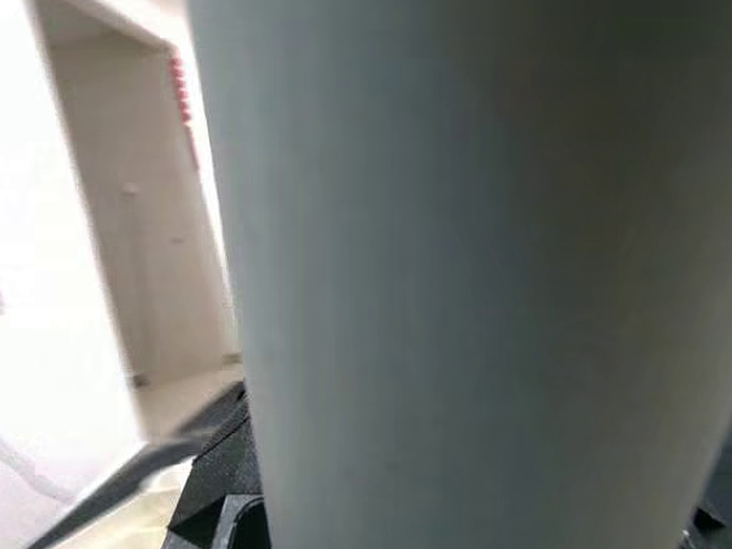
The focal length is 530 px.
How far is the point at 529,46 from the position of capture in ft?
0.131

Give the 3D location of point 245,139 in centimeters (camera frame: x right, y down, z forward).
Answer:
(-1.1, -1.3, 4.9)

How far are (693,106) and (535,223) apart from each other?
15 mm

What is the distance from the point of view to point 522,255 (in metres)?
0.045

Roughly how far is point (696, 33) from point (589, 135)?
1.1 centimetres

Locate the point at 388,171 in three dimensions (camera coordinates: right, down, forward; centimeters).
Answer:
(0.2, -0.9, 4.5)

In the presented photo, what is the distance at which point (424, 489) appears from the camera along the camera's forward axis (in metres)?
0.056

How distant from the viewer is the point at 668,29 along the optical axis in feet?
0.131

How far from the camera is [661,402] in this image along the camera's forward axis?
2.04 inches

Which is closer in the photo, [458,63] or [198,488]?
[458,63]

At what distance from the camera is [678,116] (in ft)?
0.137

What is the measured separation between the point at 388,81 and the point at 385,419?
3.2cm

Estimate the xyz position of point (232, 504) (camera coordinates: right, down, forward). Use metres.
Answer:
(-0.017, 0.029, 0.066)

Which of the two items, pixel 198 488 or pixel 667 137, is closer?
pixel 667 137

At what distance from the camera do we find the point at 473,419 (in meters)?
0.052

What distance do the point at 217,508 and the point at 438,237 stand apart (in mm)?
47

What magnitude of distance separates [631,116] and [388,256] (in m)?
0.023

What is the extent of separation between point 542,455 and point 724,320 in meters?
0.022

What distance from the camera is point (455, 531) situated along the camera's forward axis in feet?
0.188

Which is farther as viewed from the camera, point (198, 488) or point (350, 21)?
point (198, 488)

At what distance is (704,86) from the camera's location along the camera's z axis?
4.2 cm
